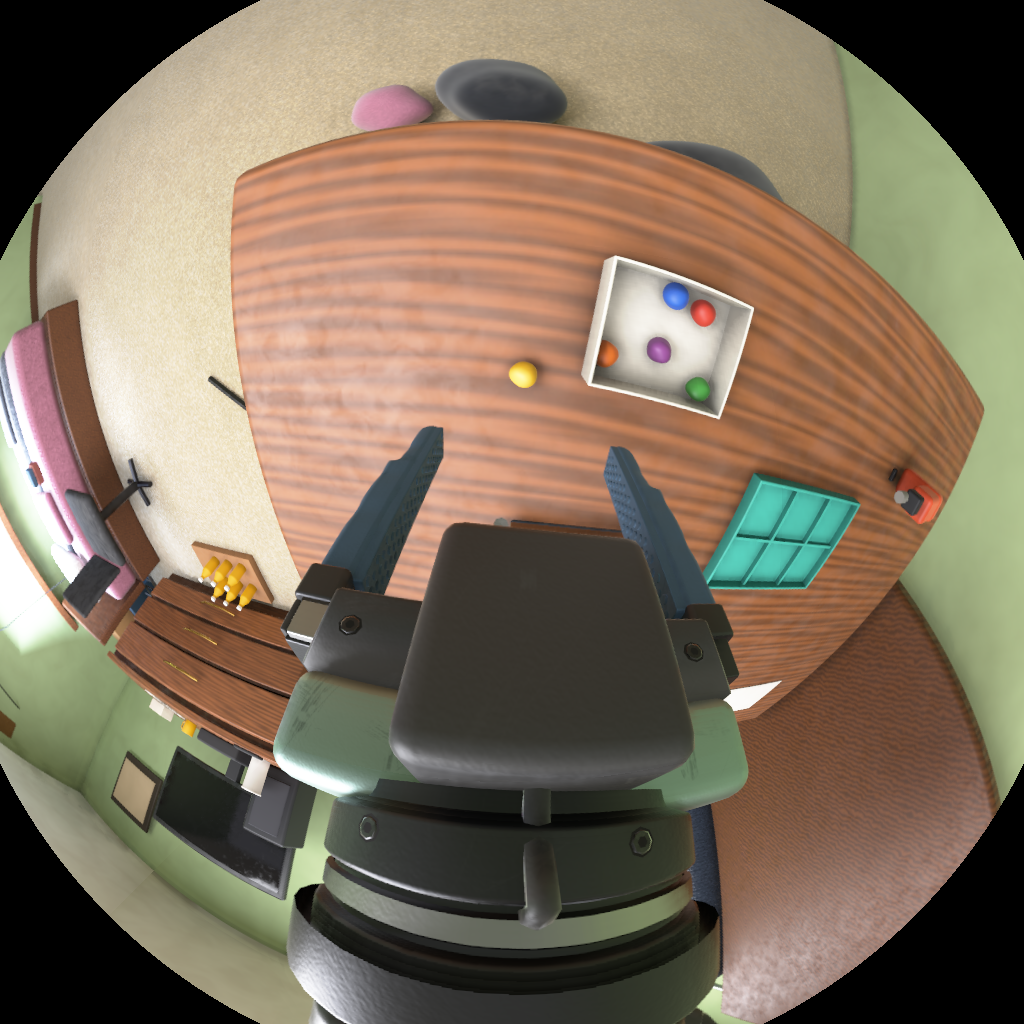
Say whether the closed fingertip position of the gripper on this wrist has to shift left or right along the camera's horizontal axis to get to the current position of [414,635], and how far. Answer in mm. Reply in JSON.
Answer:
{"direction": "left", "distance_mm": 18}

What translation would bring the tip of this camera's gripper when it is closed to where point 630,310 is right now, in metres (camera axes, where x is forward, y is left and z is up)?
(0.086, -0.096, 0.145)

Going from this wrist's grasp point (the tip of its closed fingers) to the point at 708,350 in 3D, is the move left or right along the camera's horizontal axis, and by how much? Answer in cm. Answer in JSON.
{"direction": "right", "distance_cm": 17.9}

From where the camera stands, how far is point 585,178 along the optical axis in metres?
0.185

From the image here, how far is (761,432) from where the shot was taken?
0.308 m

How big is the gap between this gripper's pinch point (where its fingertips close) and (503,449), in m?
0.180

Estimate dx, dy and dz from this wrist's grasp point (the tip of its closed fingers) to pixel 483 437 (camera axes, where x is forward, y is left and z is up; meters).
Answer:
(0.170, 0.035, 0.044)

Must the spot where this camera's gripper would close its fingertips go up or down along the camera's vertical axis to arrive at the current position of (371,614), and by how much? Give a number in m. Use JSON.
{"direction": "down", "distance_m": 0.050}

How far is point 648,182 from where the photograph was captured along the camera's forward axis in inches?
7.05

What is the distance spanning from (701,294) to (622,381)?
0.383ft

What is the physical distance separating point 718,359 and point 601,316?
13.0cm

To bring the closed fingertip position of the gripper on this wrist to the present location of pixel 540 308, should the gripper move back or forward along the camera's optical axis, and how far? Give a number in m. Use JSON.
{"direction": "forward", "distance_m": 0.094}

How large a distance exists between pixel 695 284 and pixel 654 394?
0.105 meters

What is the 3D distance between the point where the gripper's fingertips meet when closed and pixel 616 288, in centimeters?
19.5

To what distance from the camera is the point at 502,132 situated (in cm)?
16.0

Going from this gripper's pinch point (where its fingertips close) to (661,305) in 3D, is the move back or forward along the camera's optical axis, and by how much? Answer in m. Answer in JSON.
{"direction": "forward", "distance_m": 0.079}

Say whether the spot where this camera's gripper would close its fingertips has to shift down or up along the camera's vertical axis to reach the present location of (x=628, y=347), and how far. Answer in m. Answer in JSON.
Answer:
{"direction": "up", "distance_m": 0.117}

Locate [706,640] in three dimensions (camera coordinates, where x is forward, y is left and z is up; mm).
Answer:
(61, -41, -27)

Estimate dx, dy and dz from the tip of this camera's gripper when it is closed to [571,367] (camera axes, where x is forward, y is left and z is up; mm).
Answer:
(124, -47, 101)

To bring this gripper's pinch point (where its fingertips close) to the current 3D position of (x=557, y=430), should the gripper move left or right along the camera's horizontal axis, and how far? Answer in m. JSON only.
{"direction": "right", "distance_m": 0.038}
